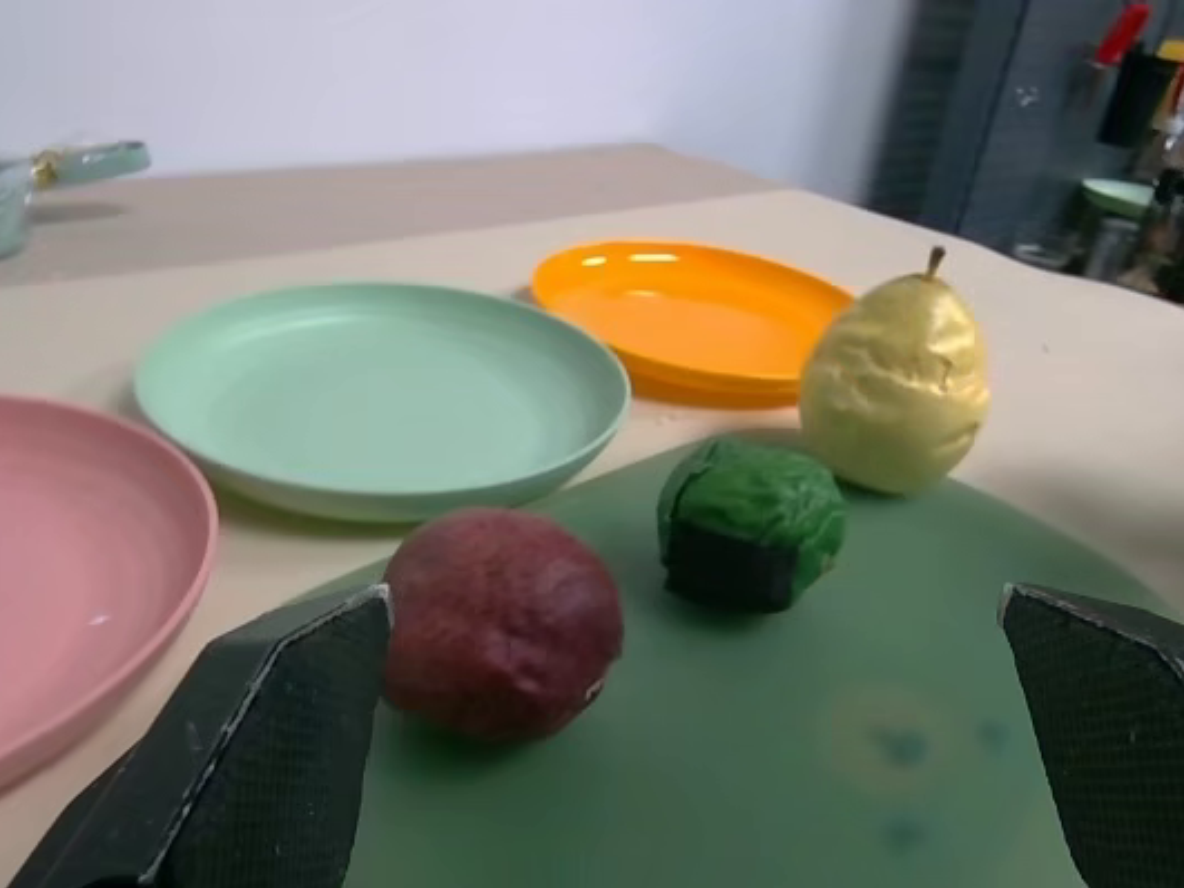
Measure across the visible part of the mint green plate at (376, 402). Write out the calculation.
Physical size ≈ 18.7 cm
Endpoints: (139, 402), (627, 402)
Size in pixels = 627 - 139 = 488 px
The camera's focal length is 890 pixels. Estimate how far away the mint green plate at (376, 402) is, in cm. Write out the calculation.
Depth = focal length · physical size / size in pixels = 890 · 18.7 / 488 = 34.1 cm
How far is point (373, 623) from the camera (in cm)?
9.6
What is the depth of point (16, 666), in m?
0.229
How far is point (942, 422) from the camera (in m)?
0.331
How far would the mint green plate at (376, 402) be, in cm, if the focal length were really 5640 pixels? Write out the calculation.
Depth = focal length · physical size / size in pixels = 5640 · 18.7 / 488 = 216.1 cm
